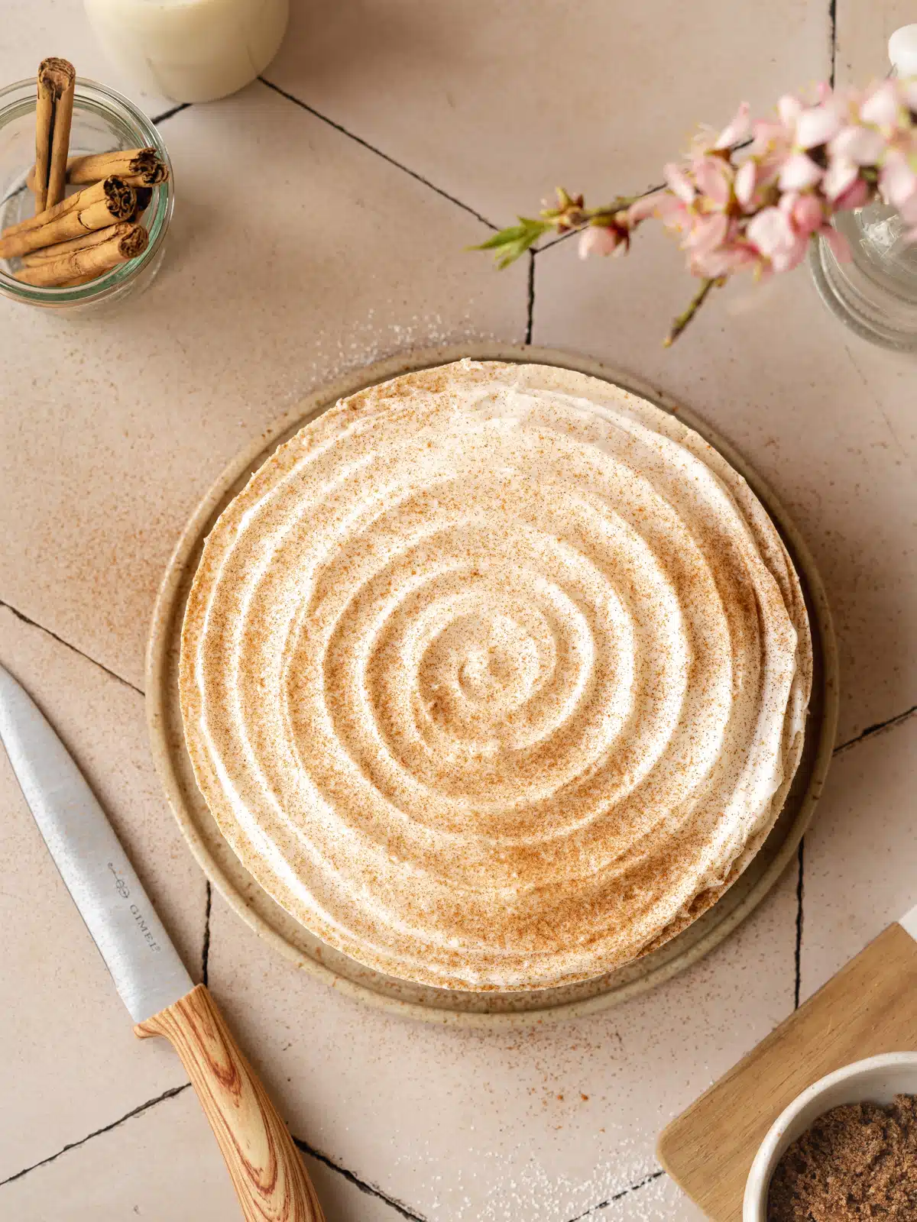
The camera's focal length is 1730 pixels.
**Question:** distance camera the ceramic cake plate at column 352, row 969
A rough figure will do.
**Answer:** About 64 cm.

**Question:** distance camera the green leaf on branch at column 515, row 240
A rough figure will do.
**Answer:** About 47 cm.

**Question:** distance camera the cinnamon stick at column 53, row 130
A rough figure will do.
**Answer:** About 61 cm.

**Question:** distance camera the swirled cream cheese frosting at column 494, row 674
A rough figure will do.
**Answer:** About 60 cm.

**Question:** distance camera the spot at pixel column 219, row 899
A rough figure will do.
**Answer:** About 65 cm.

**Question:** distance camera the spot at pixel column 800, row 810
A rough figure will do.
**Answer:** About 65 cm.

